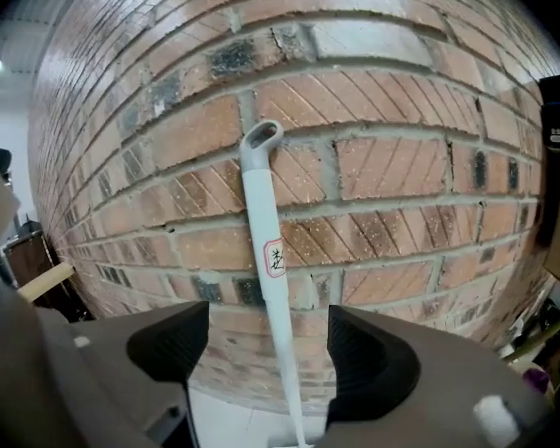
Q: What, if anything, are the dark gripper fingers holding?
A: The gripper isn't holding anything; its fingers are open.
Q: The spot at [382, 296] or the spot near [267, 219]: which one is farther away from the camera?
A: I'd go with the spot at [382, 296].
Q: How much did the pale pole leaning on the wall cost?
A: Can't tell from the photo
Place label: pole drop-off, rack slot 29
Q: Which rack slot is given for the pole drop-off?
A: Slot 29
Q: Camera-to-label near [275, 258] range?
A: Looks like 111 mm.
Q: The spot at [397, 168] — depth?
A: I'd estimate 106 mm.
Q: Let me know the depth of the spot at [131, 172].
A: That's 139 mm.
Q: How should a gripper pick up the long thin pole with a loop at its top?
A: Grip it firmly around the shaft
